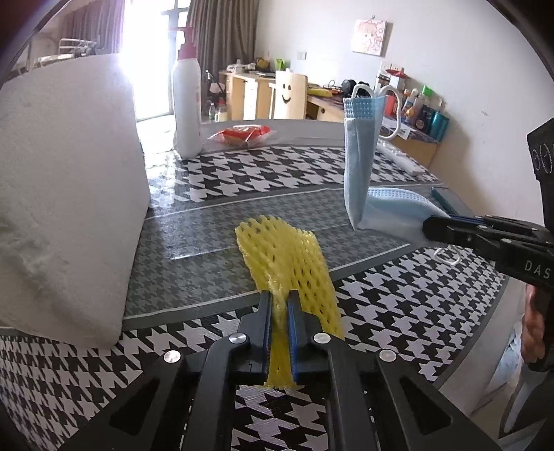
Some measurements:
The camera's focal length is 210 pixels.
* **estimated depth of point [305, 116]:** 92.8cm.
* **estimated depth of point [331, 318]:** 13.0cm.
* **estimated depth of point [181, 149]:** 25.9cm.
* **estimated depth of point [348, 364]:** 6.3cm.
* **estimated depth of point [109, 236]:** 11.0cm.
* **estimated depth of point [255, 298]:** 14.6cm.
